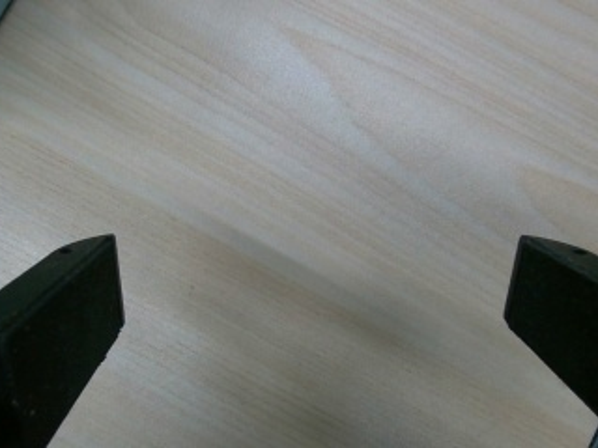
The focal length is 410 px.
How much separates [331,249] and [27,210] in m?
0.096

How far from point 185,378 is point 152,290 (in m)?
0.029

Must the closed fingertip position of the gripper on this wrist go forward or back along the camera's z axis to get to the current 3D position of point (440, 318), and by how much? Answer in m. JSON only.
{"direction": "forward", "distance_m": 0.018}

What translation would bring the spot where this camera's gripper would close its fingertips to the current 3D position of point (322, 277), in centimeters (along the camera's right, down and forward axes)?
(0.4, 1.0, 1.6)

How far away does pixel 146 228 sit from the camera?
0.410 ft

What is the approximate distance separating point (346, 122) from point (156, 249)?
72 millimetres

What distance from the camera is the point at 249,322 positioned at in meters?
0.126

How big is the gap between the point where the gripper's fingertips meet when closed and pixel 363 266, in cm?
2.5

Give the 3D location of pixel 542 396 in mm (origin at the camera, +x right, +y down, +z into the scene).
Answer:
(77, 55, 133)

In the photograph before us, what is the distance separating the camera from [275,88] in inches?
5.10

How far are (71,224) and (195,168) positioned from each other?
0.042 metres

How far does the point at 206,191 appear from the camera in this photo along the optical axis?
12.7cm

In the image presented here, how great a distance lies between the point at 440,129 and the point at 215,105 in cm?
7.2

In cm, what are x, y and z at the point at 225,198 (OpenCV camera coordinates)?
(-2.3, -0.8, 12.7)

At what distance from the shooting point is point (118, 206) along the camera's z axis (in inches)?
4.90

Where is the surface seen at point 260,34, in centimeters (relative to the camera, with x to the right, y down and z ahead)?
(-1.2, -6.1, 13.0)

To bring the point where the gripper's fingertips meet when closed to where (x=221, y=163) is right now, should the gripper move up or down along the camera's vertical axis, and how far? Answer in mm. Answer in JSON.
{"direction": "up", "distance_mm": 26}

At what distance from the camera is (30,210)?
0.122 metres

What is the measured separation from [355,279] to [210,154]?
61mm

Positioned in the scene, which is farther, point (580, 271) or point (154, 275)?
point (154, 275)

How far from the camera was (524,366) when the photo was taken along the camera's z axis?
0.132 m

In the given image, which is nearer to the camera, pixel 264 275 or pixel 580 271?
pixel 580 271

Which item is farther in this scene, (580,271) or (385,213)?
(385,213)

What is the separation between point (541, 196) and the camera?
5.30 inches

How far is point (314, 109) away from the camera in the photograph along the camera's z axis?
0.130 metres
